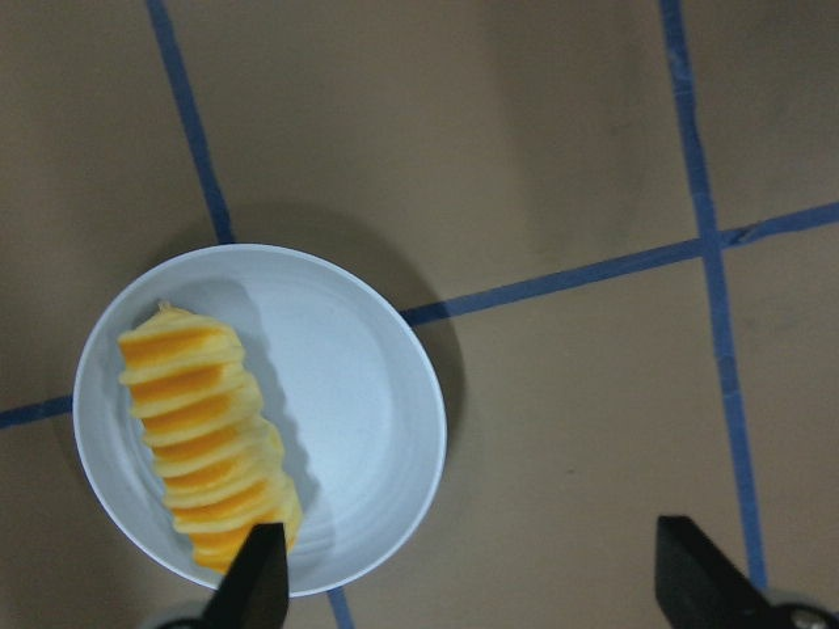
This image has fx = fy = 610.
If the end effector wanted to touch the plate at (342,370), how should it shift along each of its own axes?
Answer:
Left by 5.7 centimetres; up by 1.1 centimetres; forward by 18.0 centimetres
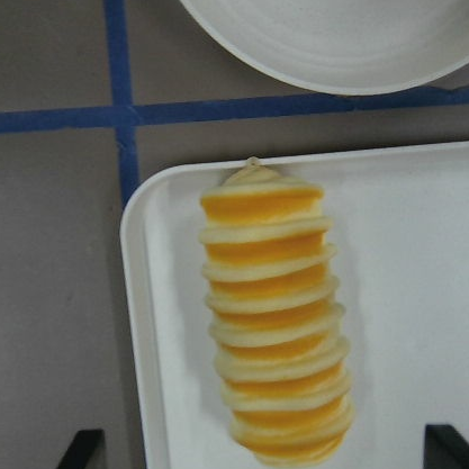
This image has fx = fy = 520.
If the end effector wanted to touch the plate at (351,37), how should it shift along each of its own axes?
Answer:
Right by 5.0 centimetres; up by 15.3 centimetres; forward by 10.5 centimetres
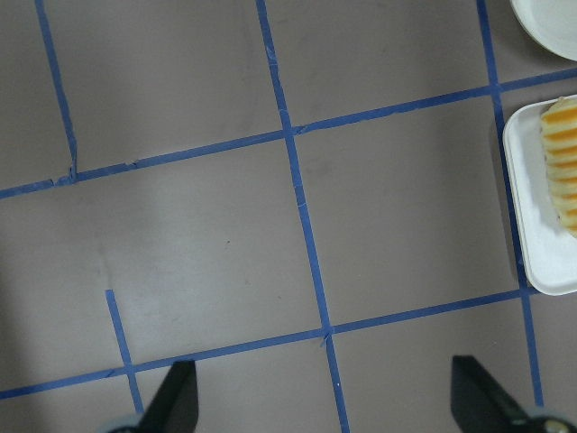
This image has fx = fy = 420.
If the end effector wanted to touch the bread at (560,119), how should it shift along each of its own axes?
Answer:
Right by 27.2 centimetres; up by 13.4 centimetres; forward by 29.1 centimetres
